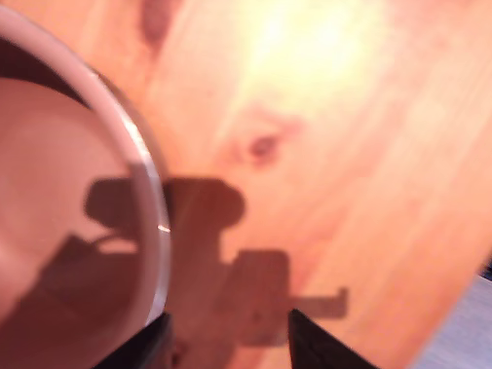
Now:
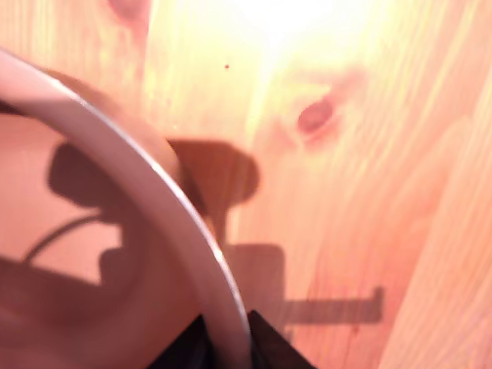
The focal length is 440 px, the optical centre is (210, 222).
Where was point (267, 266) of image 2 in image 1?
[202, 248]
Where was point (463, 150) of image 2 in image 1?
[360, 200]
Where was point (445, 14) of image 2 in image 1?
[367, 101]
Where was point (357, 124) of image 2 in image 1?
[290, 160]
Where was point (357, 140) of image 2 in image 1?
[288, 172]
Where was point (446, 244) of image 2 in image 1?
[336, 268]
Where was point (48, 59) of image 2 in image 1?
[86, 52]
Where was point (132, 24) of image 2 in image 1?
[152, 46]
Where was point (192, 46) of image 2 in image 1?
[189, 72]
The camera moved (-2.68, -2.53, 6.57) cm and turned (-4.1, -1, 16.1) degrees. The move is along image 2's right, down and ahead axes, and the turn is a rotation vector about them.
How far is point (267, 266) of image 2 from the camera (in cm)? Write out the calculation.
Match in image 1: (202, 248)
Lens distortion: small
With the camera's turn undone = (202, 248) rotated by (4.1, 1, -16.1) degrees = (213, 217)
Shift in x = 213 - 267 = -54 px
Pixels from centre = 213 - 210 = 3 px
Depth = (focal length · move right - pixels from centre · move ahead) / shift = (440 · (-2.68) - 3 · 6.57) / (-54) = (-1179.2 - 19.71) / (-54) = -1198.91 / (-54) = 22.2 cm
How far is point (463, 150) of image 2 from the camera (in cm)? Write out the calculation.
Match in image 1: (360, 200)
Lens distortion: small
With the camera's turn undone = (360, 200) rotated by (4.1, 1, -16.1) degrees = (353, 126)
Shift in x = 353 - 463 = -110 px
Pixels from centre = 353 - 210 = 143 px
Depth = (focal length · move right - pixels from centre · move ahead) / shift = (440 · (-2.68) - 143 · 6.57) / (-110) = (-1179.2 - 939.51) / (-110) = -2118.71 / (-110) = 19.3 cm
